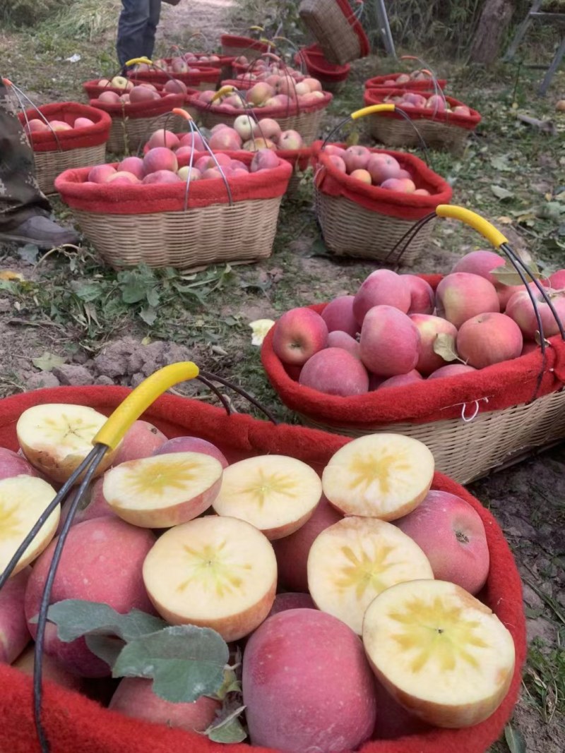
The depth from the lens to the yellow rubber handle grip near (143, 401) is 525 mm.
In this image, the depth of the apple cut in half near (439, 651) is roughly 500 mm.
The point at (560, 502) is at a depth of 762 mm.
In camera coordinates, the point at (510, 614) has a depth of 537 mm.
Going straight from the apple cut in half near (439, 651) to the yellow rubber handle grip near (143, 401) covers 231 mm.
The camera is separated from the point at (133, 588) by 527 mm.
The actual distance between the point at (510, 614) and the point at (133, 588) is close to 236 mm.
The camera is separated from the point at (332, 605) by 530 mm.
